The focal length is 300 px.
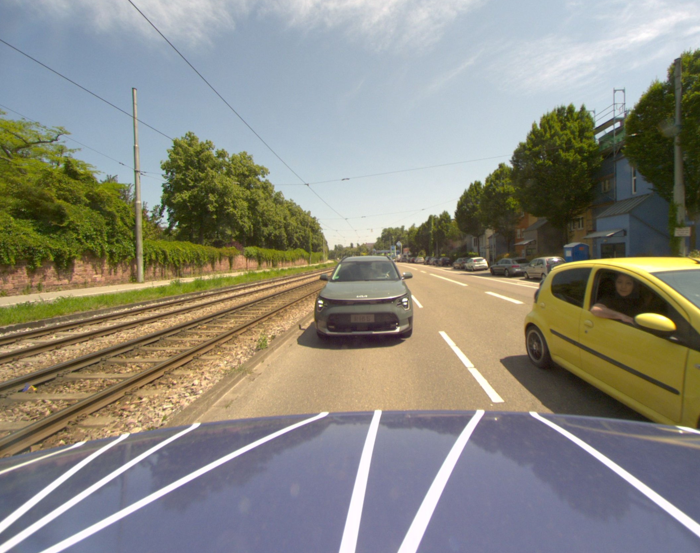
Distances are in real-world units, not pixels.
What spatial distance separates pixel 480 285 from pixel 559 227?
14483mm

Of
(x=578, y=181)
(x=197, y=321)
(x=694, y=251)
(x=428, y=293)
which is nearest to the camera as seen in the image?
(x=197, y=321)

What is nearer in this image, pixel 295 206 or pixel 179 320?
pixel 179 320

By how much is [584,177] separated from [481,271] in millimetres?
13574

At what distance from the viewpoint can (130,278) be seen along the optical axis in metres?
19.4

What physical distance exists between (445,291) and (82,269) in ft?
58.5

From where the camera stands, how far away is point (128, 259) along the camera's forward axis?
1897 centimetres

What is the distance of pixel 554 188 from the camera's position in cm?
2160

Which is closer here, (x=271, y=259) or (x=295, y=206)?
(x=271, y=259)

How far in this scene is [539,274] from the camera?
3.98m

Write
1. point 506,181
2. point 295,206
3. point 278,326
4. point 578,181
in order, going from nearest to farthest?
point 278,326, point 578,181, point 506,181, point 295,206

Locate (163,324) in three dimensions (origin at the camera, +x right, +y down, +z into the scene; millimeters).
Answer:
(-5082, 1307, 9035)

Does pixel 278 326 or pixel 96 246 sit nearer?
pixel 278 326

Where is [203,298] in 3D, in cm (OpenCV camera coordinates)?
(-610, 89, 1360)

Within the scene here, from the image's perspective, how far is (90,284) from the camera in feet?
55.4

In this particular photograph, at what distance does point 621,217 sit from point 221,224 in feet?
117

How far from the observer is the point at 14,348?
7.09 m

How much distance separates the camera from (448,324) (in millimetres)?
7122

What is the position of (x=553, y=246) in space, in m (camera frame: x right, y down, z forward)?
(20.17, -2.95, 27.88)

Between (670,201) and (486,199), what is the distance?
2066 centimetres

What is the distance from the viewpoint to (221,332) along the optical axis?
307 inches

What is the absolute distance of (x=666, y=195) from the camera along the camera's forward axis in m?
14.3

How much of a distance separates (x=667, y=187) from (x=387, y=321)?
1911cm
